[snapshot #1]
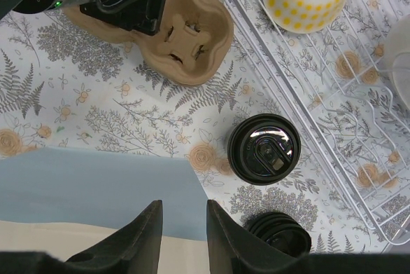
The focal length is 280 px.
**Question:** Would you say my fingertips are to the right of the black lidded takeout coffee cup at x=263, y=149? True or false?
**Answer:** false

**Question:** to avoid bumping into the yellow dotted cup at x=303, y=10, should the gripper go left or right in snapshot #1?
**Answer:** left

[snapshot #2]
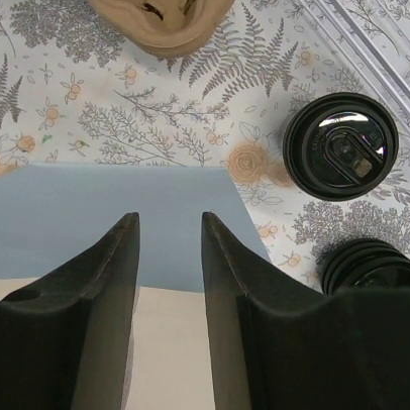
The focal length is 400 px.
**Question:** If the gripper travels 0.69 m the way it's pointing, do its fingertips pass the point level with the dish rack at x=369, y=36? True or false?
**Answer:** true

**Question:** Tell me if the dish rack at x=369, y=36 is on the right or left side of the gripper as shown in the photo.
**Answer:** right

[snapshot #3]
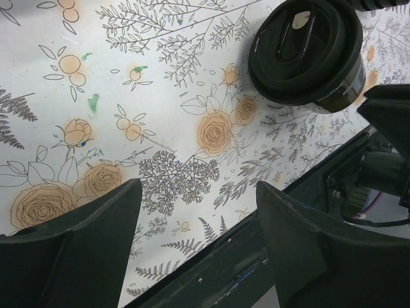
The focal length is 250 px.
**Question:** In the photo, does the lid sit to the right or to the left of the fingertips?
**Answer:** right

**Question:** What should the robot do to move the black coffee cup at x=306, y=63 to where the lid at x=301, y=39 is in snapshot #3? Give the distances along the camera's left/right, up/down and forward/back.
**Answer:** left: 0.002 m, up: 0.021 m, forward: 0.004 m

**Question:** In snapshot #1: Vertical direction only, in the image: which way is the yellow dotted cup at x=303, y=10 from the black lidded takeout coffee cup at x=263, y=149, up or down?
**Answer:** up

